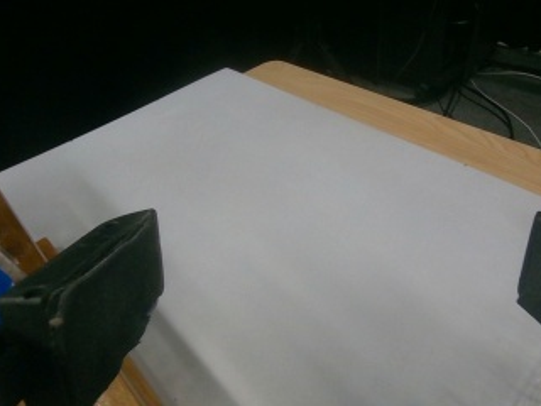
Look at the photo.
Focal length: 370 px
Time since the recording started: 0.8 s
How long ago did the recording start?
0.8 s

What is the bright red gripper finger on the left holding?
The gripper finger on the left is black or dark grey, not red, and it isn't holding anything.

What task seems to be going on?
No clear task; the open gripper is over a mostly bare white surface

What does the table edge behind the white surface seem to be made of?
Light-colored wood

whether the white sheet at (300, 229) is farther from the viewer than the spot at pixel (391, 26)
Return a boolean.
false

